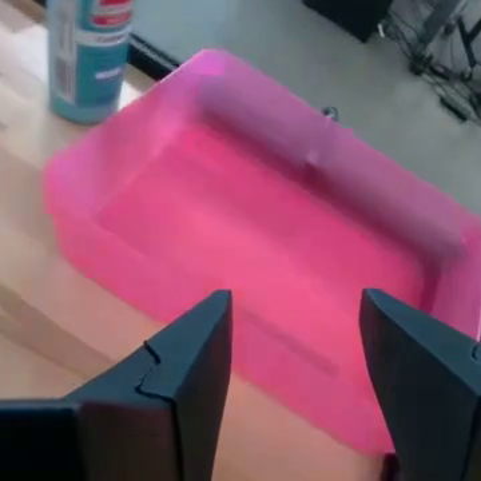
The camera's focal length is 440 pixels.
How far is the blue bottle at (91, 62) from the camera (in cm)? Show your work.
Actual span ~ 5.1 cm
Opposite edges: (47, 62), (127, 62)
Apparent span = 127 - 47 = 80 px
Distance = focal length * actual span / apparent span = 440 * 5.1 / 80 = 28.1 cm
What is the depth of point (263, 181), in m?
0.356
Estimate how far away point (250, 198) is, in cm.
34.1
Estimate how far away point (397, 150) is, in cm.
201.8
